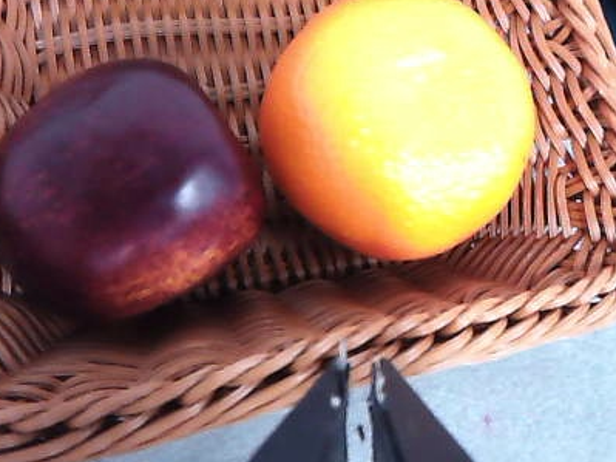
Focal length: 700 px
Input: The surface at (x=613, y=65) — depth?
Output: About 0.197 meters
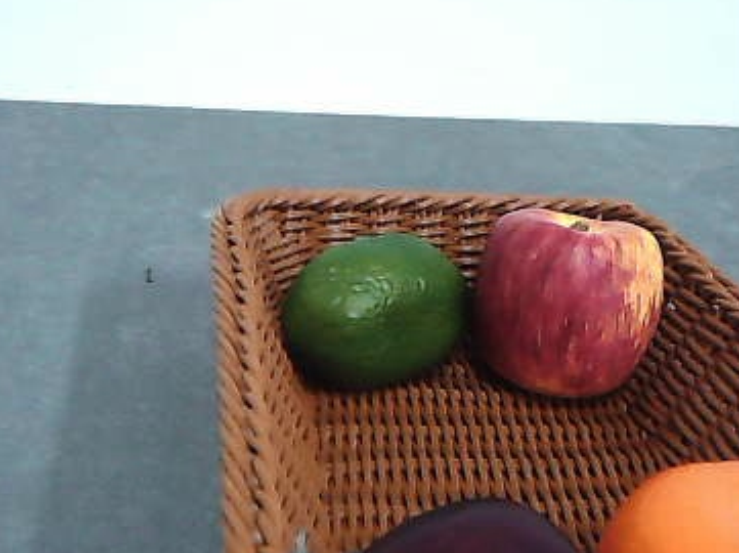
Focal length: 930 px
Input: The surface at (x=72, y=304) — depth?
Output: About 0.433 meters
